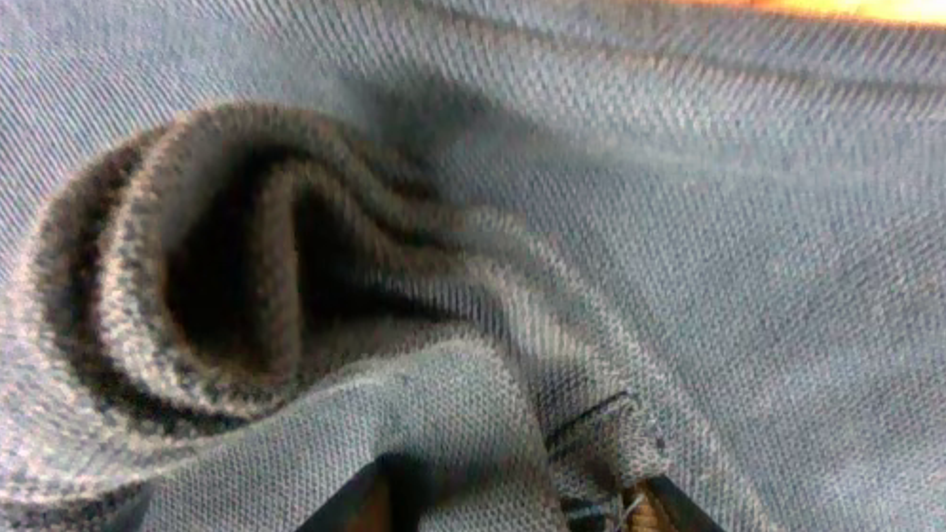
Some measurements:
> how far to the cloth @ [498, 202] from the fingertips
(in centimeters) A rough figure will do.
4 cm
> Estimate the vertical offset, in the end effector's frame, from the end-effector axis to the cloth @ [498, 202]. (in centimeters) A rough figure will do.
4 cm up
